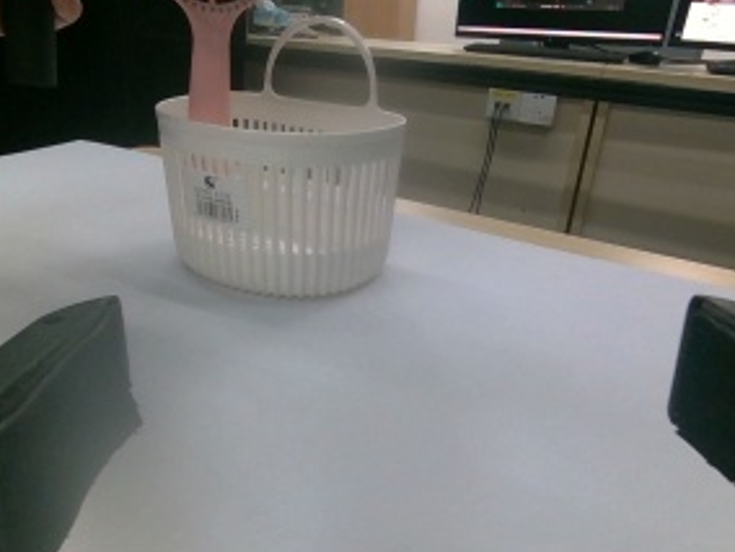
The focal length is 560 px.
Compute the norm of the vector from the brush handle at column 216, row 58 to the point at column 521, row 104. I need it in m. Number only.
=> 1.252
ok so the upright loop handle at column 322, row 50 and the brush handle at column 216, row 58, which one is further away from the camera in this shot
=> upright loop handle
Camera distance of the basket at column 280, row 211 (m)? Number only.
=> 0.311
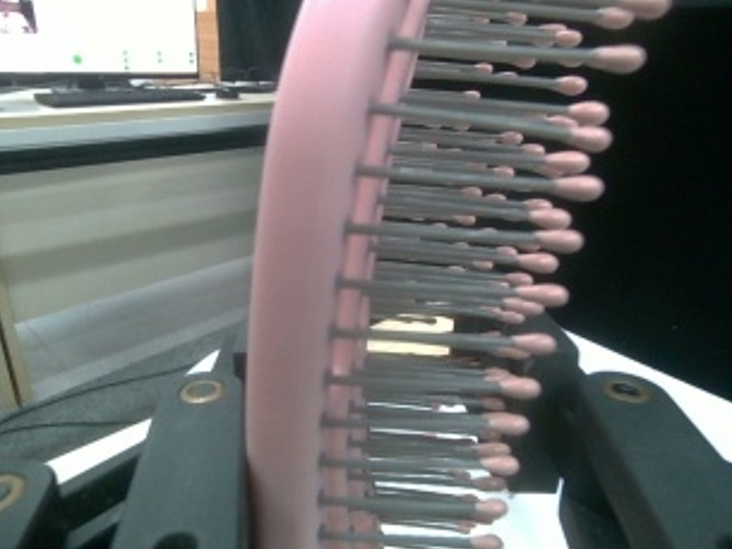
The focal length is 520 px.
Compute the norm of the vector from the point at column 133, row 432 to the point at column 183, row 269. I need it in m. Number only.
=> 1.289
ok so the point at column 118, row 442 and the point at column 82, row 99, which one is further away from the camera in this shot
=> point at column 82, row 99
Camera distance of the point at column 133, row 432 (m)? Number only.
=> 0.321
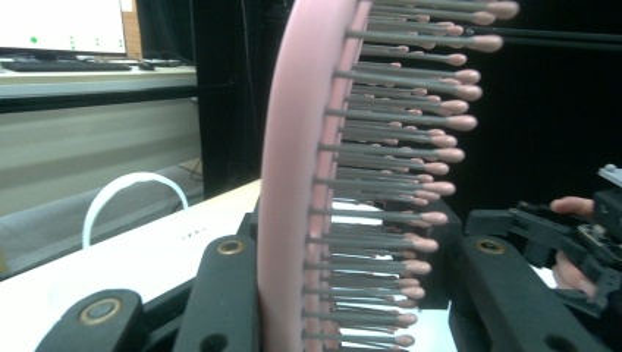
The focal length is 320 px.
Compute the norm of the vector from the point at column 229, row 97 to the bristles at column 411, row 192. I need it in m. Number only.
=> 1.463
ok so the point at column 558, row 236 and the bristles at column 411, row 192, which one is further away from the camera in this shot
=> point at column 558, row 236
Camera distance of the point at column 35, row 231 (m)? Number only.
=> 1.332
